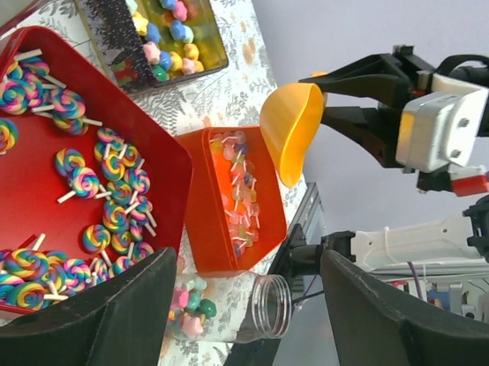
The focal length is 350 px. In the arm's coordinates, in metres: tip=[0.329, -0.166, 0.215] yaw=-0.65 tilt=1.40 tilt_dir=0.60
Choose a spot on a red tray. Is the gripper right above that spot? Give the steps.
Red tray: pixel (17, 196)
Going straight down, the gripper lands at: (18, 281)
Offset right in the image ≈ -0.004 m
Offset up in the image ≈ 0.063 m
Image right, in the arm's axes = (cos(yaw), sin(yaw)) = (cos(-0.65), sin(-0.65)) = (0.796, -0.605)
Image up, in the arm's axes = (-sin(yaw), cos(yaw)) = (0.605, 0.796)
Move = offset right * image right + offset up * image up = -0.004 * (0.796, -0.605) + 0.063 * (0.605, 0.796) = (0.035, 0.053) m
Target = tip + move = (0.329, -0.166) + (0.035, 0.053) = (0.364, -0.113) m
Distance to move = sqrt(0.035^2 + 0.053^2) = 0.064 m
Lined up (within 0.02 m)? 0.064 >= 0.02, so no
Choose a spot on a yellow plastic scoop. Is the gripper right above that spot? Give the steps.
Yellow plastic scoop: pixel (291, 110)
Going straight down, the gripper lands at: (18, 281)
Offset right in the image ≈ 0.085 m
Offset up in the image ≈ 0.131 m
Image right, in the arm's axes = (cos(yaw), sin(yaw)) = (cos(-0.65), sin(-0.65)) = (0.796, -0.605)
Image up, in the arm's axes = (-sin(yaw), cos(yaw)) = (0.605, 0.796)
Move = offset right * image right + offset up * image up = 0.085 * (0.796, -0.605) + 0.131 * (0.605, 0.796) = (0.147, 0.053) m
Target = tip + move = (0.329, -0.166) + (0.147, 0.053) = (0.476, -0.113) m
Distance to move = sqrt(0.147^2 + 0.053^2) = 0.156 m
Lined up (within 0.02 m)? 0.156 >= 0.02, so no
